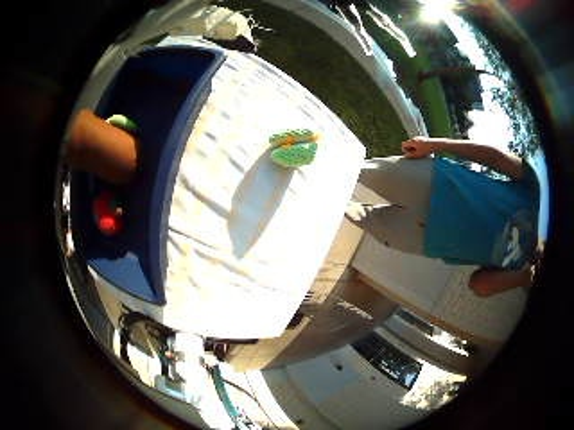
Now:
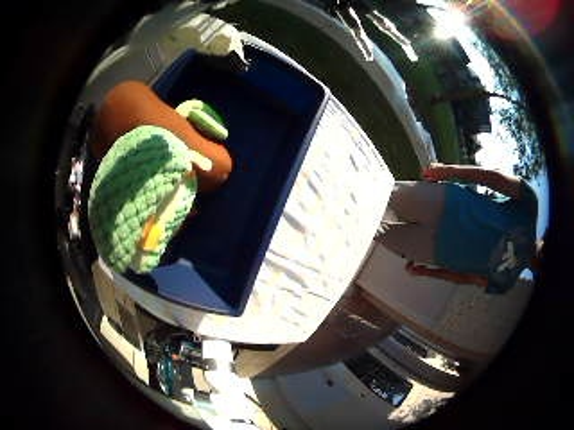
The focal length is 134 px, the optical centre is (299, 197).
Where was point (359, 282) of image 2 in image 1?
[354, 264]
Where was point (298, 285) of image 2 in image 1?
[243, 278]
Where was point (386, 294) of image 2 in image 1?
[381, 277]
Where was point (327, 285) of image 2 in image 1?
[279, 278]
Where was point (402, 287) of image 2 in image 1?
[398, 270]
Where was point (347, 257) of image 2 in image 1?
[303, 245]
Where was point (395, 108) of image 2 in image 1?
[380, 84]
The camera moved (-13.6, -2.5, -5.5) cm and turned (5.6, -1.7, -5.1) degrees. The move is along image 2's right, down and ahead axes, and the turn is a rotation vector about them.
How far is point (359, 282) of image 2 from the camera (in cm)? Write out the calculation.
Same point in image 1: (354, 264)
Lens distortion: too large to triangulate
Estimated depth ≈ 153.8 cm
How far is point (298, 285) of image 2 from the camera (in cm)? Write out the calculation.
Same point in image 1: (243, 278)
Lens distortion: too large to triangulate
Estimated depth ≈ 30.5 cm
